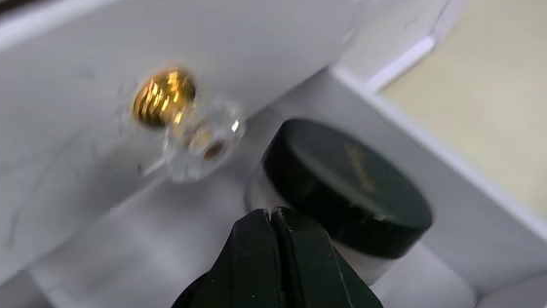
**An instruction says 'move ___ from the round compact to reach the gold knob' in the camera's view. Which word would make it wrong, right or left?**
Right

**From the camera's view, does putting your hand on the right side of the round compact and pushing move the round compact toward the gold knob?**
Yes

